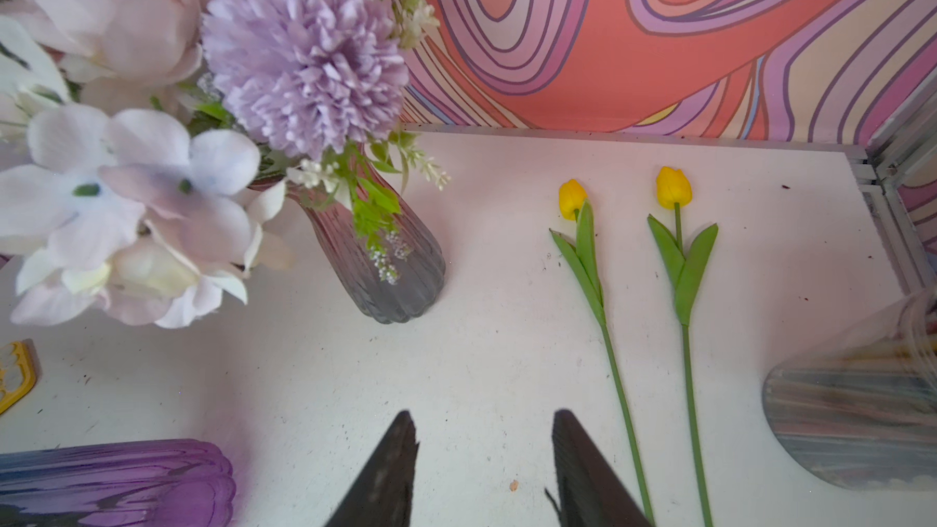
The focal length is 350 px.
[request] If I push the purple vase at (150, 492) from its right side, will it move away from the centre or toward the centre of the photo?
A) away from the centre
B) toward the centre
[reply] A
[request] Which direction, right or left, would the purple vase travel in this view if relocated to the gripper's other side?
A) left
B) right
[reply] B
